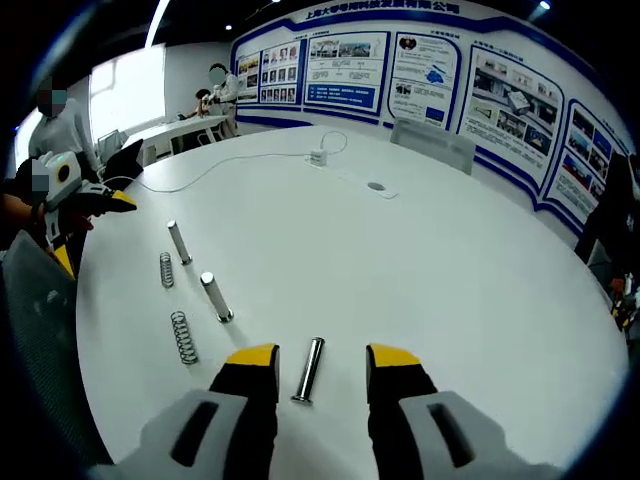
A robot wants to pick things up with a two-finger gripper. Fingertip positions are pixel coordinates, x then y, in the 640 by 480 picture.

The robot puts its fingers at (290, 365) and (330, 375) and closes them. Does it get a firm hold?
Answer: Yes

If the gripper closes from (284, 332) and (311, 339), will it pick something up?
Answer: No

